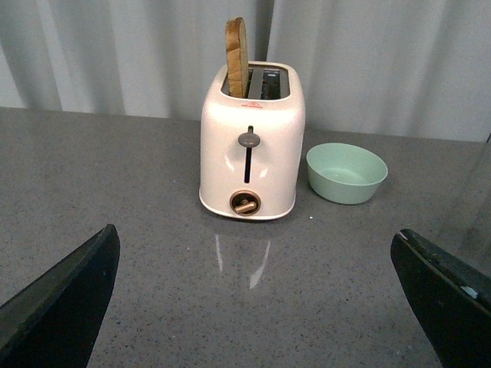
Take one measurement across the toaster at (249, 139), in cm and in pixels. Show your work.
True size ≈ 11.8 cm
Endpoints: (201, 135), (301, 145)
Size in the image = √((301 − 201)² + (145 − 135)²) = 100 px
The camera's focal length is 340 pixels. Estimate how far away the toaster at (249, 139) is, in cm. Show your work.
Depth = focal length × true size ÷ size in the image = 340 × 11.8 ÷ 100 = 40.1 cm
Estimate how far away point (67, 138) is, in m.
0.667
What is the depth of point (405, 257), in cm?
9.4
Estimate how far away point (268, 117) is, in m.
0.378
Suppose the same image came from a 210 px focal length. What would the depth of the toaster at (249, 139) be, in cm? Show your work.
Depth = focal length × true size ÷ size in the image = 210 × 11.8 ÷ 100 = 24.8 cm
